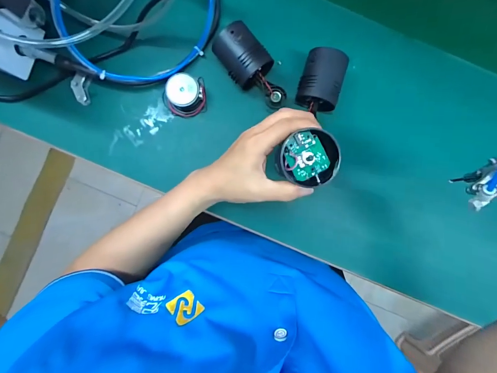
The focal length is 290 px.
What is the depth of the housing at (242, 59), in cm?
38.6
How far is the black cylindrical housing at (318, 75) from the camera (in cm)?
39.9
